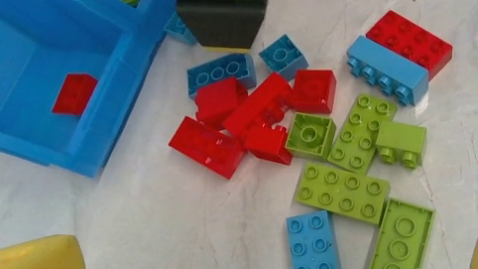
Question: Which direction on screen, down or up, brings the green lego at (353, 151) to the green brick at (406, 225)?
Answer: down

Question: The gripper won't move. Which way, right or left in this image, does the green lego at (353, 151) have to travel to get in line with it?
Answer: left

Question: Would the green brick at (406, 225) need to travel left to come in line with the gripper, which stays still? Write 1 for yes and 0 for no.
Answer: 1

